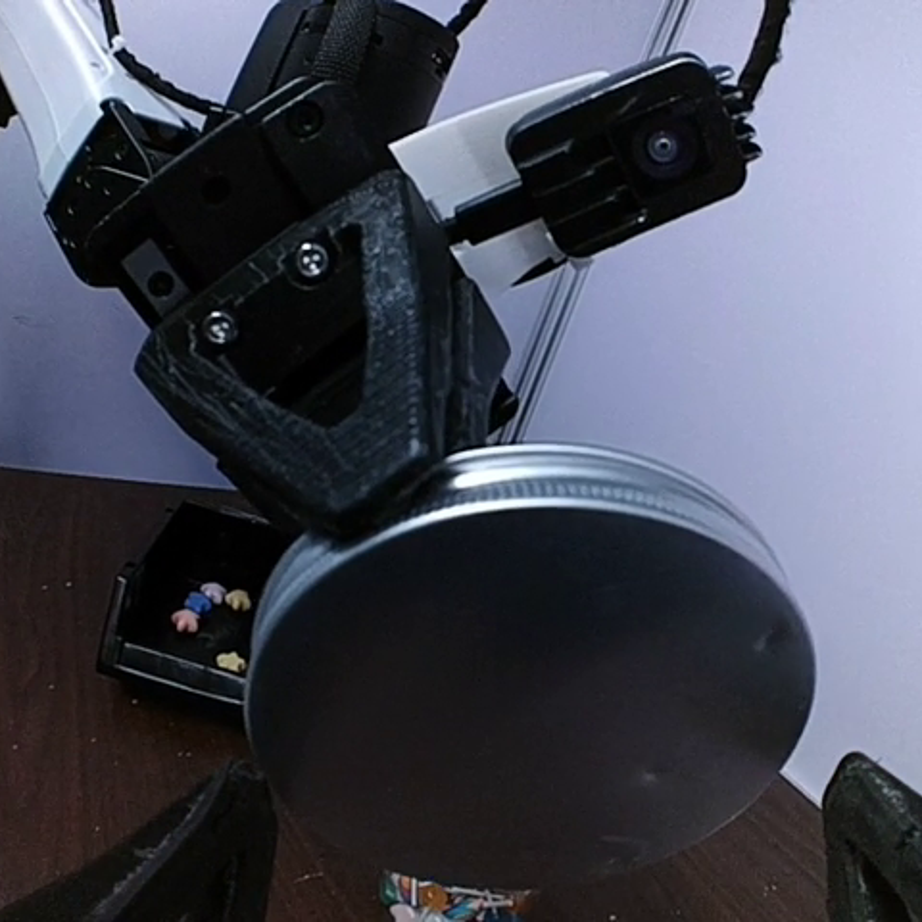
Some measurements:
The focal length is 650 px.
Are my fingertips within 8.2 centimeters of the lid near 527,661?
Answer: yes
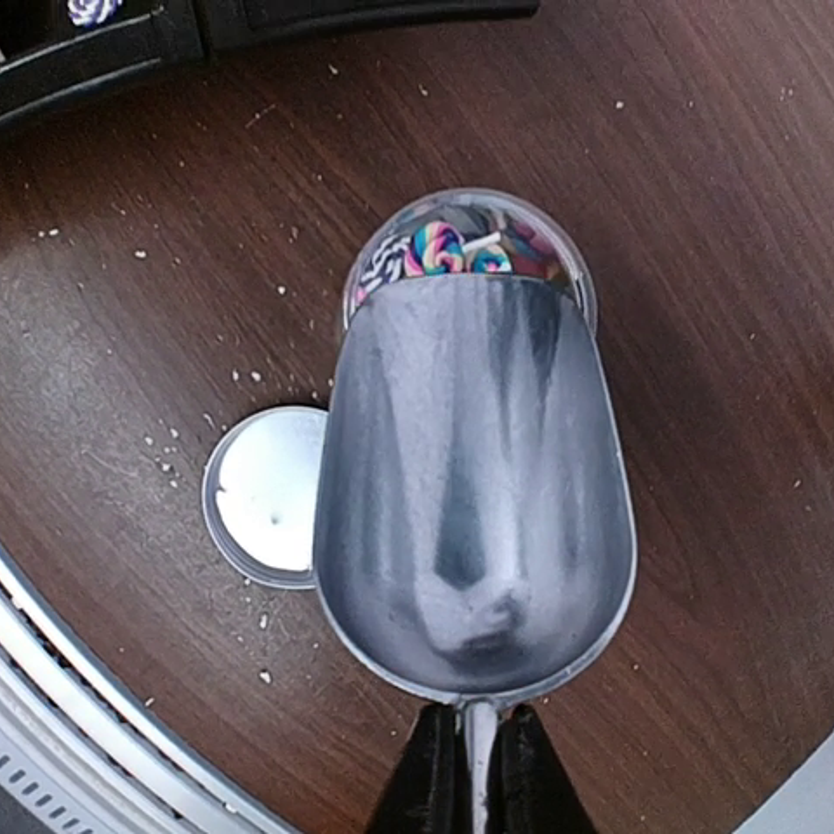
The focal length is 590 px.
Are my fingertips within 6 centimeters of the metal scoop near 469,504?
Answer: yes
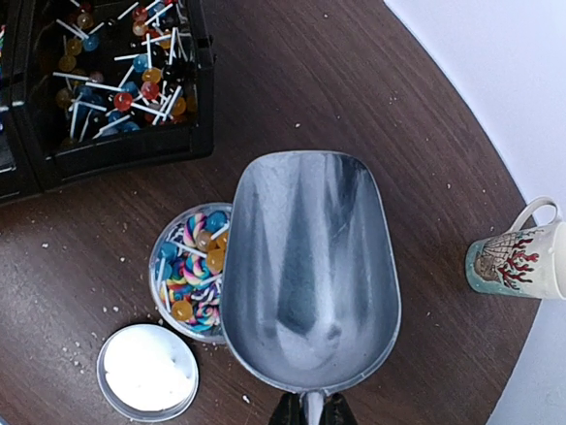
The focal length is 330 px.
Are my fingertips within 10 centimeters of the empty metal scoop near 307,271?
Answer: yes
